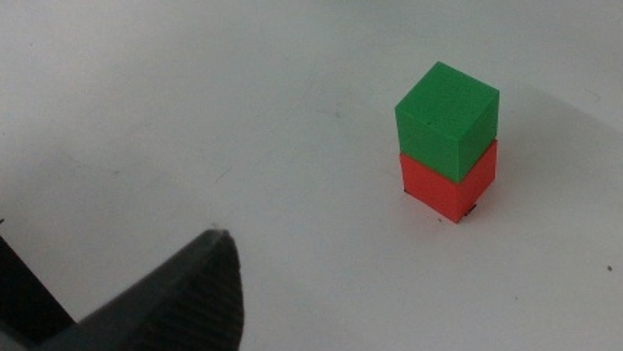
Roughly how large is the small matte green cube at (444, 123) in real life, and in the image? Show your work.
Actual span ≈ 6.8 cm
Edges: (422, 163), (471, 76)
Apparent span = sqrt((471 - 422)^2 + (163 - 76)^2) = 100 px
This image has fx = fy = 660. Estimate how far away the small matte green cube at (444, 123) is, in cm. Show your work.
Depth = focal length * actual span / apparent span = 660 * 6.8 / 100 = 44.9 cm
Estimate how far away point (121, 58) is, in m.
0.614
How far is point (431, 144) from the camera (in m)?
0.436
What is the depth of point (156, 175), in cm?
53.3
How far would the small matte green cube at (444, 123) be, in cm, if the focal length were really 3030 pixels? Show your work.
Depth = focal length * actual span / apparent span = 3030 * 6.8 / 100 = 206.0 cm
